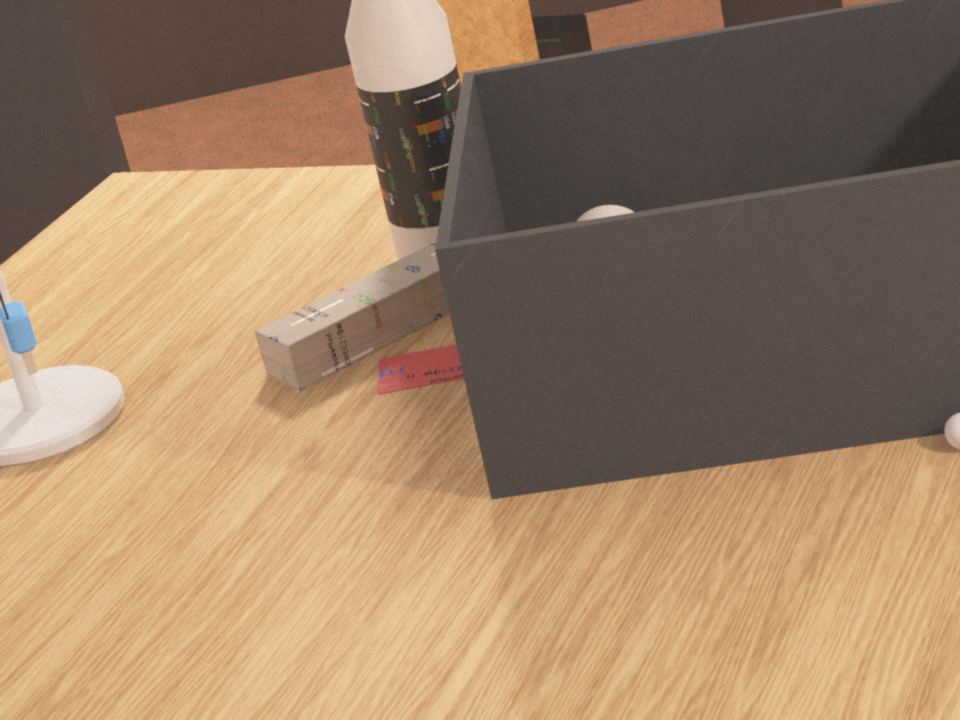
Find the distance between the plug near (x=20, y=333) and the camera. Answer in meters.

1.34

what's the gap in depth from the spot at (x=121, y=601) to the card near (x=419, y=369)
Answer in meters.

0.20

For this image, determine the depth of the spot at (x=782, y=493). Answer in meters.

1.27

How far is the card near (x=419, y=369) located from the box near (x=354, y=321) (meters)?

0.06

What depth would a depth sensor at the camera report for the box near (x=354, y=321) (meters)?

1.52

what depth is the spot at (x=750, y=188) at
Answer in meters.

1.54

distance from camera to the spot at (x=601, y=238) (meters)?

1.24

